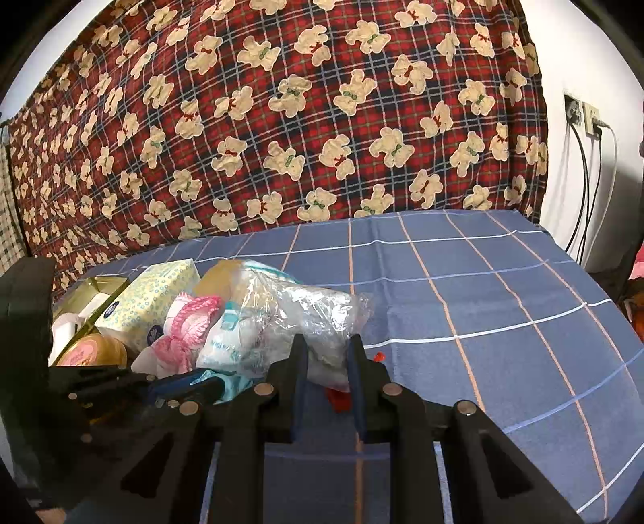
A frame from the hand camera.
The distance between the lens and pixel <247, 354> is 12.3 cm.
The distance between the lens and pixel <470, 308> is 20.9 cm.
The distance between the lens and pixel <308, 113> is 34.1 cm.
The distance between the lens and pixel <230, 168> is 38.8 cm.
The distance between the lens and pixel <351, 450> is 12.6 cm.
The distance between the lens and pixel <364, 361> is 9.5 cm.
